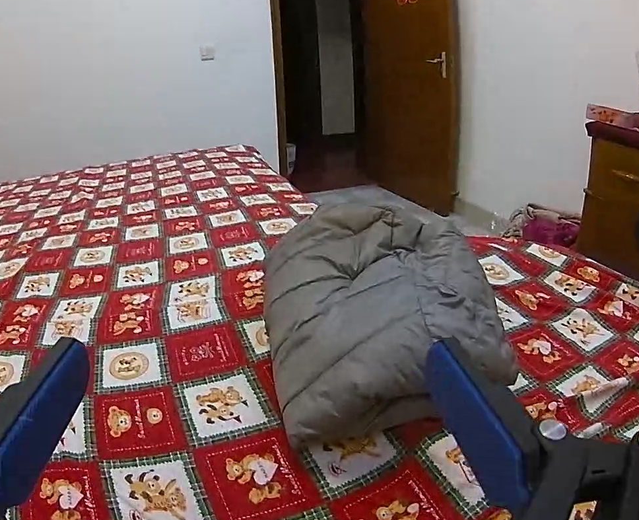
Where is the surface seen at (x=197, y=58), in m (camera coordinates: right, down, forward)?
(-0.660, -1.126, 2.023)

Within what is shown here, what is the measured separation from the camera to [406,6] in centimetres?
217.2

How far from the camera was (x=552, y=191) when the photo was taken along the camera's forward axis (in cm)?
174.8

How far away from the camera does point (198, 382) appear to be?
0.428 meters

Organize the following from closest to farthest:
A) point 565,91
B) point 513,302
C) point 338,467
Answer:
point 338,467 → point 513,302 → point 565,91

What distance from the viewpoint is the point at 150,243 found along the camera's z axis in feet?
2.491

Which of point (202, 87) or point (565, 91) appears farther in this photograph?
point (202, 87)

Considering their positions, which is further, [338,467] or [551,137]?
[551,137]

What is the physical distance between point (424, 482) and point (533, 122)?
1925 mm

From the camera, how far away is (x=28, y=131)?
1.729 meters

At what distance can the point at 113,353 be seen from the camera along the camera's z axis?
17.98 inches

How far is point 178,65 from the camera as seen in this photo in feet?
6.526

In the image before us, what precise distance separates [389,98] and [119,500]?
109.84 inches

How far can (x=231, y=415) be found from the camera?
0.387m

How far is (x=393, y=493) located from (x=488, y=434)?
0.268 metres

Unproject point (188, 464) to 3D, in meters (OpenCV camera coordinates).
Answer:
(-0.111, 0.188, 0.327)

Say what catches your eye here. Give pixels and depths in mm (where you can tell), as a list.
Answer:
- red patterned bed cover (94, 269): 655 mm
- grey padded jacket (374, 316)

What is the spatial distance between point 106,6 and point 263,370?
7.165ft
